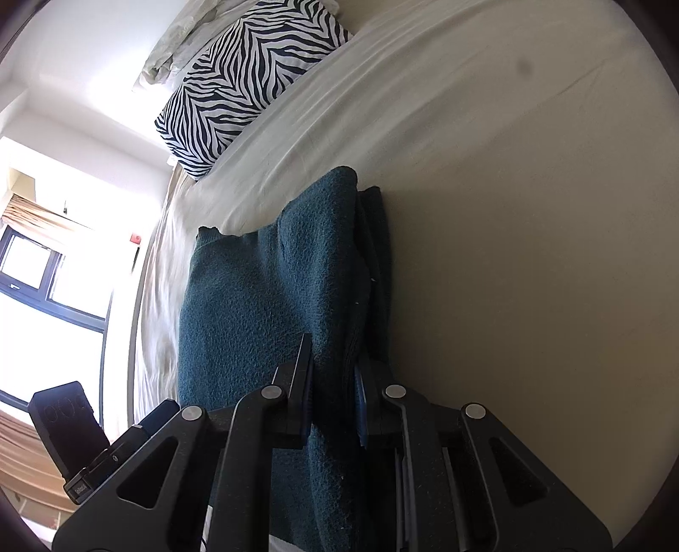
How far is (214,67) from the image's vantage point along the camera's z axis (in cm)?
43.9

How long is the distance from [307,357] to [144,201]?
2.321m

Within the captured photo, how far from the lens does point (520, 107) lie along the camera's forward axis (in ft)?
0.377

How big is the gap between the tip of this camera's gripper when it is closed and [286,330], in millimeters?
44

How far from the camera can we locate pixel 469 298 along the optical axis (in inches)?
4.73

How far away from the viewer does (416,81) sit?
0.603 feet

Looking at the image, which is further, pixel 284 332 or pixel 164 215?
pixel 164 215

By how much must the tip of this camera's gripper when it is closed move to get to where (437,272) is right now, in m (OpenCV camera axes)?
(0.057, -0.037, 0.007)

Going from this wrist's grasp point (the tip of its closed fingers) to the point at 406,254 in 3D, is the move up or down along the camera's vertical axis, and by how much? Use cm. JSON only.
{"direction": "up", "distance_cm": 4.8}

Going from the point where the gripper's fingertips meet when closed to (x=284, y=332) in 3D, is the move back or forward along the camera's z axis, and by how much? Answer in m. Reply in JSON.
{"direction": "forward", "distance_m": 0.032}

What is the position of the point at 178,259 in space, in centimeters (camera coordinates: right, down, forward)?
(-34.3, -3.0, 50.9)

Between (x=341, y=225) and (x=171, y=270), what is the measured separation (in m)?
0.541

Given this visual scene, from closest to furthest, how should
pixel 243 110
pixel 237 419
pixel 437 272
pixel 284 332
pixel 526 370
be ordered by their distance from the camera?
pixel 237 419, pixel 526 370, pixel 437 272, pixel 284 332, pixel 243 110

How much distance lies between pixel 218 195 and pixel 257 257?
296 mm

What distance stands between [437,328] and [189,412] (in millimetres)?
119

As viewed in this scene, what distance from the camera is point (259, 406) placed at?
68 millimetres

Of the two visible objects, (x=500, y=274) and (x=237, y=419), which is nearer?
(x=237, y=419)

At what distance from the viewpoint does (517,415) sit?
0.085 m

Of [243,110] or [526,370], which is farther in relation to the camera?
[243,110]

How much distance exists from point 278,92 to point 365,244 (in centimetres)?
50.2

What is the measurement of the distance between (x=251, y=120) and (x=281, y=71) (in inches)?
5.81

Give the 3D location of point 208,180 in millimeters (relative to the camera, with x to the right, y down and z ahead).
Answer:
(-300, -225, 554)

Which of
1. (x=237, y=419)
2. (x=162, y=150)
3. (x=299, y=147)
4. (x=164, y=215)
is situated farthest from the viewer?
(x=162, y=150)

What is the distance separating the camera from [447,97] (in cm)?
15.8

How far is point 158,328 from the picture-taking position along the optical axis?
1.630 ft

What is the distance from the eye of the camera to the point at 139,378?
1.742ft

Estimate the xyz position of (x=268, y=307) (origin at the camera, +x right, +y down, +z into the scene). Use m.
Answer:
(-0.044, 0.023, 0.175)
